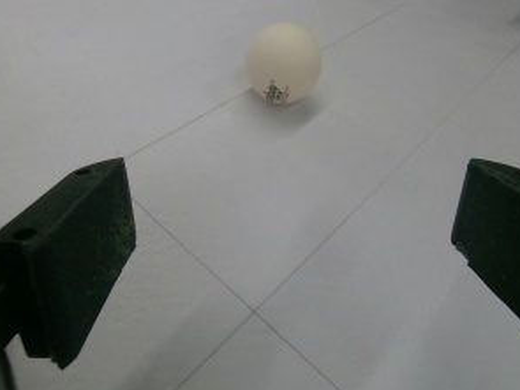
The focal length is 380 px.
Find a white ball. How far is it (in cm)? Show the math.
Location: (284, 57)
Edges: (283, 23), (283, 103)
Size in the image = 103 - 23 = 80 px
True size: about 3.8 cm
Depth = focal length * true size / size in the image = 380 * 3.8 / 80 = 18.1 cm
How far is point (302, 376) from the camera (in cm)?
12.2
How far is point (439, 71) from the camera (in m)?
0.26
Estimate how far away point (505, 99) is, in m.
0.24
